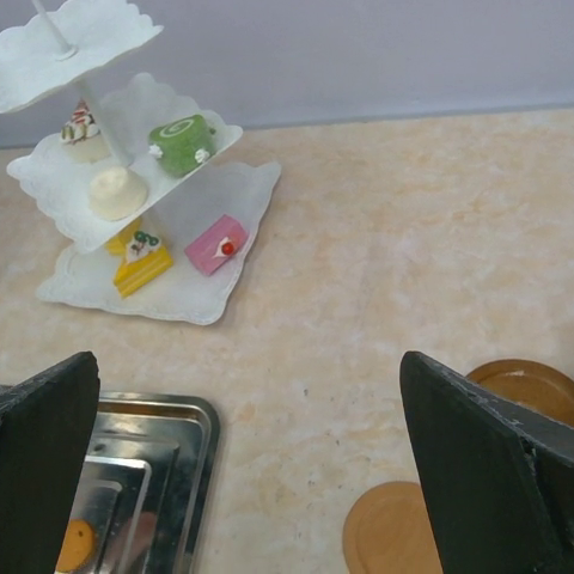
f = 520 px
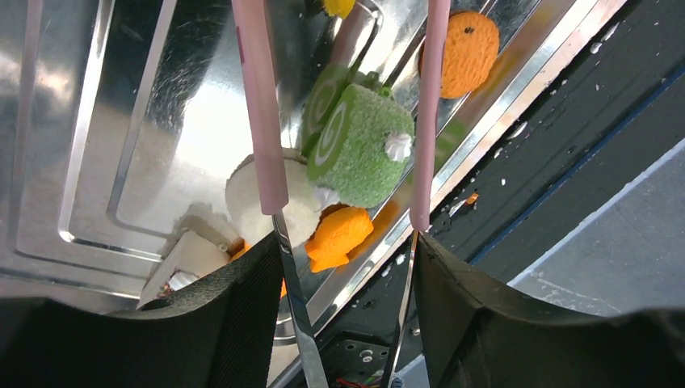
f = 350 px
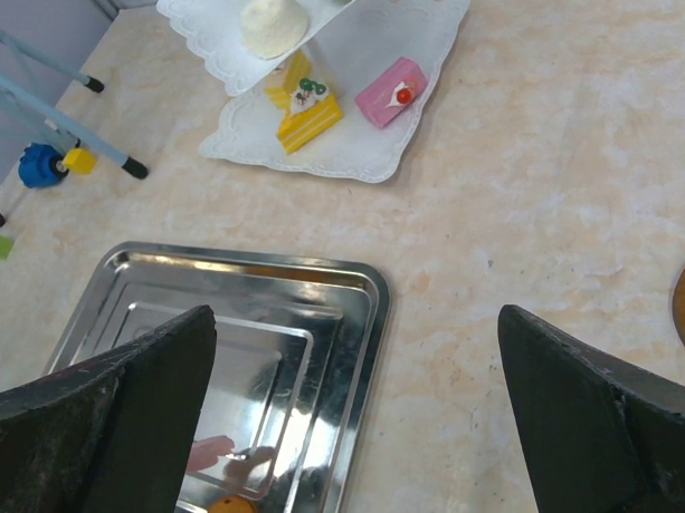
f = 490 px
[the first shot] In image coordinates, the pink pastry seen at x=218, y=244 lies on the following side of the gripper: left.
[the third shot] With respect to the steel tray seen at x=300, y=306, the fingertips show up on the right side of the frame.
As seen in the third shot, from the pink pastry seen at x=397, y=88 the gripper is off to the left.
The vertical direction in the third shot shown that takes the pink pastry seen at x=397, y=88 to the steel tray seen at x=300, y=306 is down.
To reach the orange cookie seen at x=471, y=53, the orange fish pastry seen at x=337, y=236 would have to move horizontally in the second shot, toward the right.
